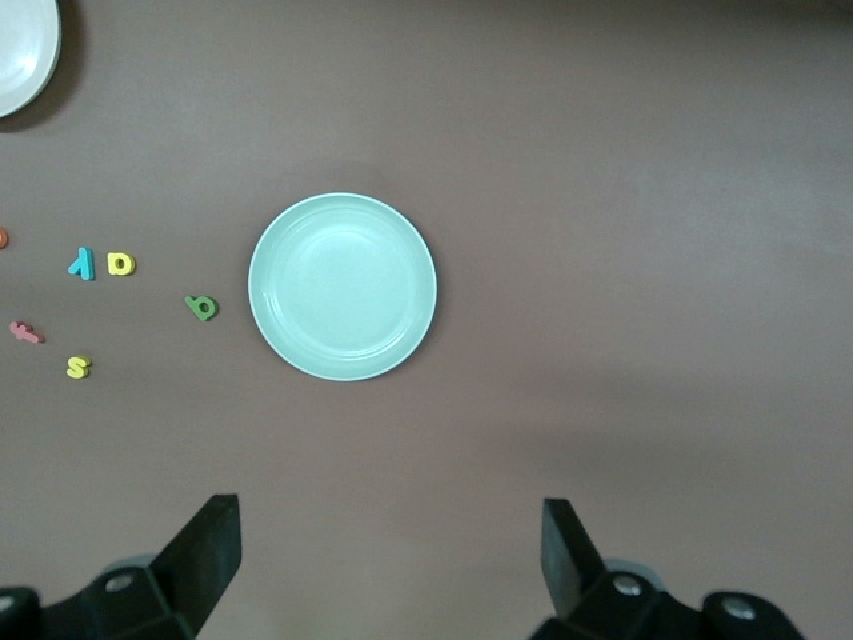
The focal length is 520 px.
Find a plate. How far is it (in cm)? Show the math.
Location: (341, 270)
Edge pixels: (248, 287), (436, 287)
Size in the image = 436 - 248 = 188 px
Physical size ≈ 19.9 cm
Depth = focal length · physical size / size in the image = 520 · 19.9 / 188 = 55.0 cm
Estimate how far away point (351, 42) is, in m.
0.527
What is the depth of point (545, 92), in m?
0.537
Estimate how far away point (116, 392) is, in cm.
58.9
